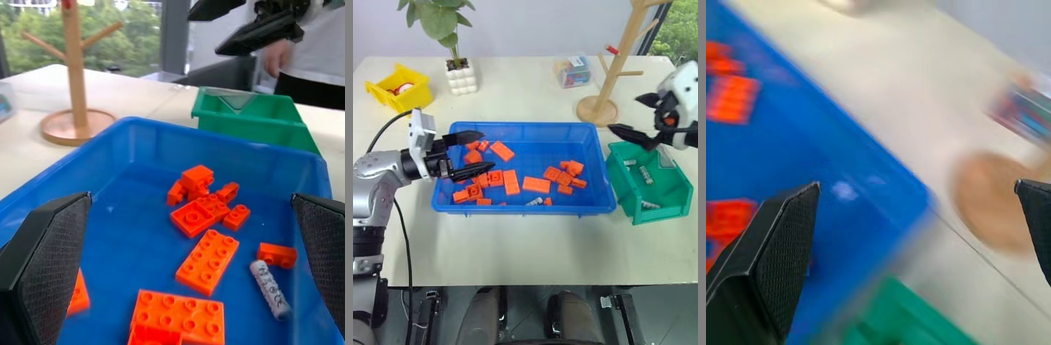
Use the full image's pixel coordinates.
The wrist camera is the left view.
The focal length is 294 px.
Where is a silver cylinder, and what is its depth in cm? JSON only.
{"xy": [270, 288], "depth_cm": 21.7}
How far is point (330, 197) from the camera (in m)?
0.250
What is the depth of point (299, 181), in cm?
31.9
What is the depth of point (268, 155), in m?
0.322
